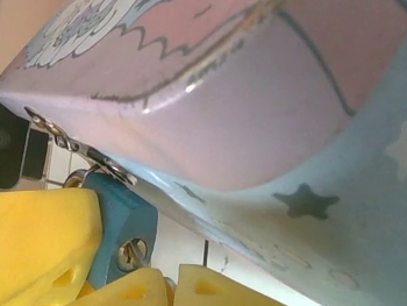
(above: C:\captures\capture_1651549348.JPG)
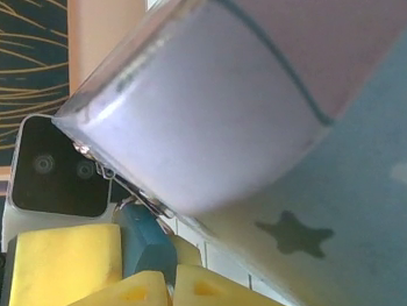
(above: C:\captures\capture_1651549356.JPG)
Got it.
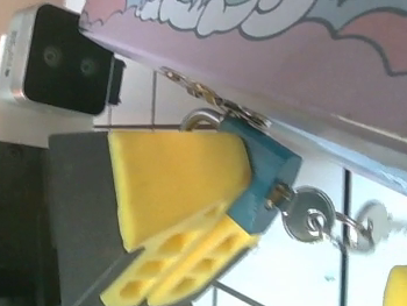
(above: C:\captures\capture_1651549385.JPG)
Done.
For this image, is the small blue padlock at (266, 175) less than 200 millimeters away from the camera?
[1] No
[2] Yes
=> 2
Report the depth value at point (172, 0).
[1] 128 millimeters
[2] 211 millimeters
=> 1
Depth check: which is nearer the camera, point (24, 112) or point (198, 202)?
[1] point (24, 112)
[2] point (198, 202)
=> 2
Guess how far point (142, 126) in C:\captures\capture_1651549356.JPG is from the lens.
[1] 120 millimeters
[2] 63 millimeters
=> 2
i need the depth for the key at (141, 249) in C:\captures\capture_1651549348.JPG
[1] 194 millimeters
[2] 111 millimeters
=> 2
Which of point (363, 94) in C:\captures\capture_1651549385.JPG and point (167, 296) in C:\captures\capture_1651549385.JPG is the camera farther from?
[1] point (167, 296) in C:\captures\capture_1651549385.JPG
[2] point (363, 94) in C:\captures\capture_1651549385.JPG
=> 1
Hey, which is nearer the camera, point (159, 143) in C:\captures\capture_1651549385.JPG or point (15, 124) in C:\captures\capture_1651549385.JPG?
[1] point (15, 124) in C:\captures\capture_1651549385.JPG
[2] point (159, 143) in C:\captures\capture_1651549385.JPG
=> 2
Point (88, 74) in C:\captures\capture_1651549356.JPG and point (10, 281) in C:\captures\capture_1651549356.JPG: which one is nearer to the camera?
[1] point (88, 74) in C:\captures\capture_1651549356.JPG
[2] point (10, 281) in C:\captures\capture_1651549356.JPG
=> 2
